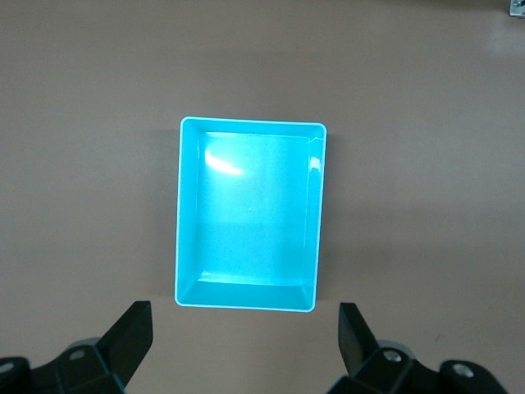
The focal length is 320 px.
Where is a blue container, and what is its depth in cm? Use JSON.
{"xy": [250, 174], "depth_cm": 63.0}
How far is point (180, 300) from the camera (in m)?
0.55
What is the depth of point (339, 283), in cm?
64.6
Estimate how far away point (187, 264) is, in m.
0.59
